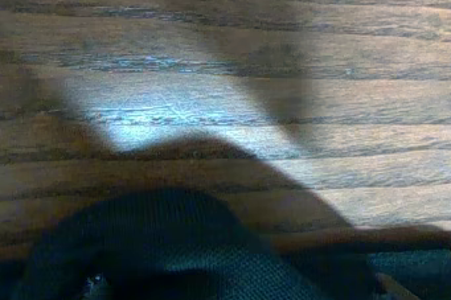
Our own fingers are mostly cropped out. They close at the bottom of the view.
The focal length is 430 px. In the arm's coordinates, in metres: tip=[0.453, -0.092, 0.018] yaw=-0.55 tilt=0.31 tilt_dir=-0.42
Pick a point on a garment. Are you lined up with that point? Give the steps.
Garment: pixel (150, 295)
Going straight down, the gripper lands at: (223, 286)
Gap right in the picture ≈ -0.016 m
Gap up in the picture ≈ -0.004 m
Picture right, in the arm's axes = (cos(yaw), sin(yaw)) = (cos(-0.55), sin(-0.55)) = (0.853, -0.523)
Picture up, in the arm's axes = (-sin(yaw), cos(yaw)) = (0.523, 0.853)
Move = gap right × picture right + gap up × picture up = -0.016 × (0.853, -0.523) + (-0.004) × (0.523, 0.853) = (-0.016, 0.005) m
New position = tip + move = (0.453, -0.092) + (-0.016, 0.005) = (0.437, -0.087) m
Length of the move = √((-0.016)² + 0.005²) = 0.017 m
Lined up (within 0.02 m)? 0.017 < 0.02, so yes
